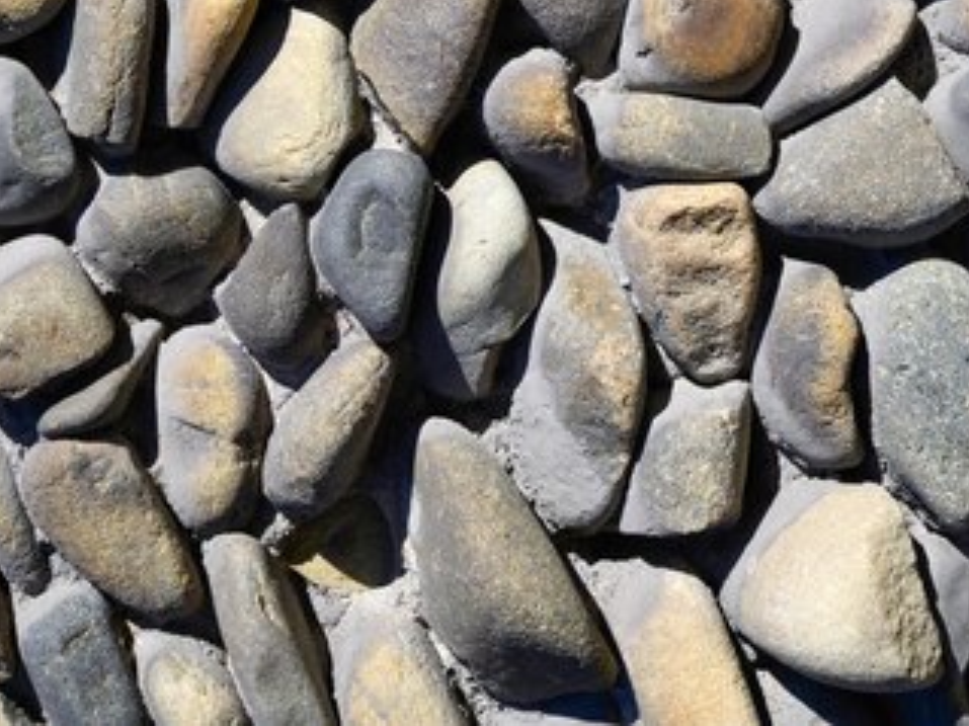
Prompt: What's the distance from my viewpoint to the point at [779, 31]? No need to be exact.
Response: Approximately 5 feet.

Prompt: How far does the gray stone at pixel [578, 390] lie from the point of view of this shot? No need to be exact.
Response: Somewhere near 5 feet.

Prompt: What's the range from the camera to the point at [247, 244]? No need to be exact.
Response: It's 5 feet away.

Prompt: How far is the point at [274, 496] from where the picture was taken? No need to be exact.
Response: The point at [274, 496] sits about 5 feet away.

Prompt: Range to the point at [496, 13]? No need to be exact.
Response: Approximately 5 feet.

